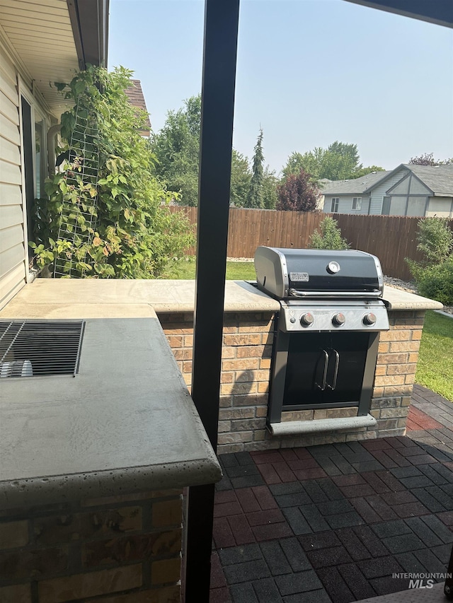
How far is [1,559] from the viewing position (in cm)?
85

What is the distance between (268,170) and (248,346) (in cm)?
1791

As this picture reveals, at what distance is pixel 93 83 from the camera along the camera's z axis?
334 centimetres

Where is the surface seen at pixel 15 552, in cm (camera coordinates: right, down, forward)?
(-42, 51, 86)

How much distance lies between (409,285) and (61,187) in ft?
26.5

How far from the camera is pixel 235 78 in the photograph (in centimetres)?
109

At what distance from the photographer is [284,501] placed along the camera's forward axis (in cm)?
224

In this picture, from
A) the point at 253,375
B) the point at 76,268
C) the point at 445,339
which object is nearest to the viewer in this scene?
the point at 253,375

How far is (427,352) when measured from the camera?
16.2 feet

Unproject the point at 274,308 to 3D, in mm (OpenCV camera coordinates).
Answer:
(275, 41, 2453)

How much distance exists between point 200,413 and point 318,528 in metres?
1.21

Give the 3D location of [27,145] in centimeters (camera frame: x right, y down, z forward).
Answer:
(-145, -114, 311)

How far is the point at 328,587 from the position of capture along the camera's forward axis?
1.72 m

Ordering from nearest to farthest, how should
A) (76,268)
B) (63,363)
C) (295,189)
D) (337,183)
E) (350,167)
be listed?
(63,363) < (76,268) < (295,189) < (337,183) < (350,167)

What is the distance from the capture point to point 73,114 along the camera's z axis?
3.42 meters

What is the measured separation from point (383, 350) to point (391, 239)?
27.8 ft

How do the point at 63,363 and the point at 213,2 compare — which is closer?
the point at 213,2

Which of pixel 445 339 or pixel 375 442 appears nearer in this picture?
pixel 375 442

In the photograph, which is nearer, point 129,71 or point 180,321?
point 180,321

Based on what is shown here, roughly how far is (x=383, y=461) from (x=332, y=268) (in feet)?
4.08

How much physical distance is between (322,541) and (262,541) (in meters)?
0.28

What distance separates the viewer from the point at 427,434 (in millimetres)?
2982

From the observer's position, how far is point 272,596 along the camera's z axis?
5.48ft
